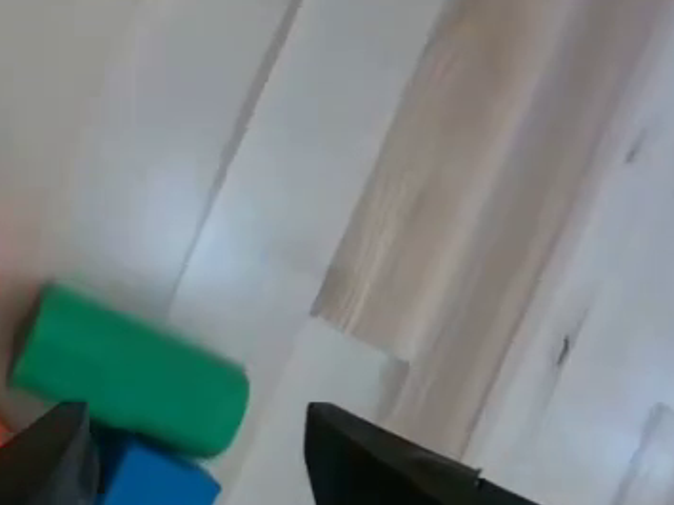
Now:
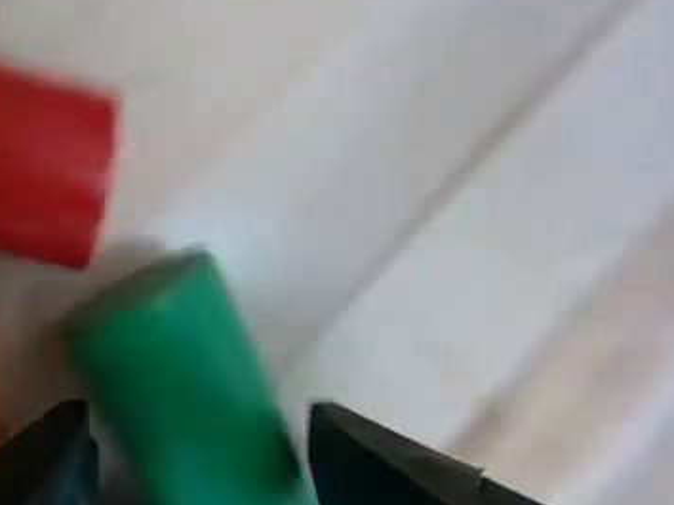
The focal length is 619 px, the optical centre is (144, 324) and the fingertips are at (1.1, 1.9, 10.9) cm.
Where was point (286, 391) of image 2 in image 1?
[171, 325]
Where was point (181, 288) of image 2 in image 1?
[53, 318]
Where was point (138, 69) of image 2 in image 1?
out of view
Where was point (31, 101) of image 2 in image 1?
out of view
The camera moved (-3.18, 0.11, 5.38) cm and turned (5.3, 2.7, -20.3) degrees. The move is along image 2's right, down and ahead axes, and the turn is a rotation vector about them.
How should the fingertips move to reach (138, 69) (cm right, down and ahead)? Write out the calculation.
Same point in image 1: out of view, so can't triangulate
Depth: about 11.5 cm
Right of the camera = (x - centre x) * depth / focal length = (138 - 144) * 11.5 / 619 = -0.1 cm
Down from the camera = (y - centre y) * depth / focal length = (69 - 324) * 11.5 / 619 = -4.7 cm
Offset = (right, down, depth) - fingertips = (-0.1, -4.7, 11.5) - (1.1, 1.9, 10.9) = (-1.2, -6.6, 0.6) cm
Would closing now pinch that exact spot? no
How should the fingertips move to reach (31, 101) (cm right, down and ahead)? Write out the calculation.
Same point in image 1: out of view, so can't triangulate
Depth: about 9.1 cm
Right of the camera = (x - centre x) * depth / focal length = (31 - 144) * 9.1 / 619 = -1.7 cm
Down from the camera = (y - centre y) * depth / focal length = (101 - 324) * 9.1 / 619 = -3.3 cm
Offset = (right, down, depth) - fingertips = (-1.7, -3.3, 9.1) - (1.1, 1.9, 10.9) = (-2.8, -5.2, -1.8) cm
Would closing now pinch that exact spot? no
